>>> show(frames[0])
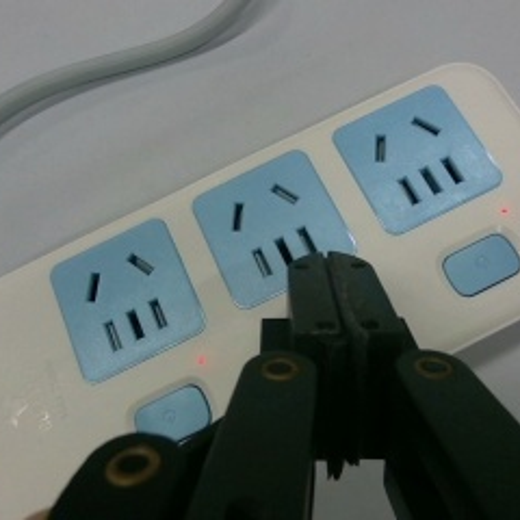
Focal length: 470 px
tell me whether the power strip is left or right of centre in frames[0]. Left.
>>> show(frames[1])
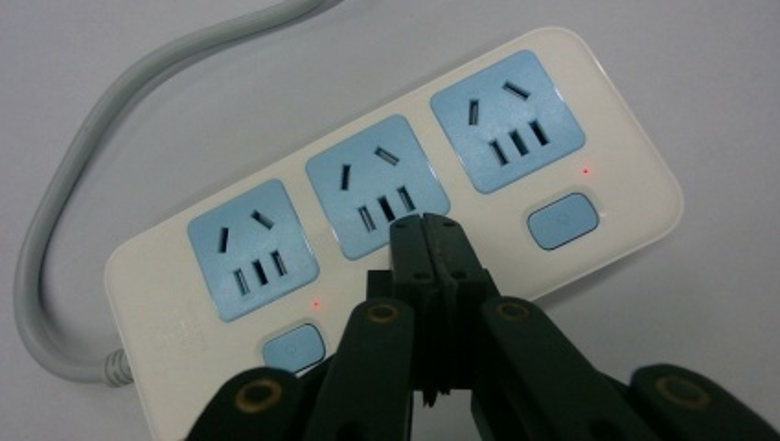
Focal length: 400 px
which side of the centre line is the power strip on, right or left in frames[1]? Right.
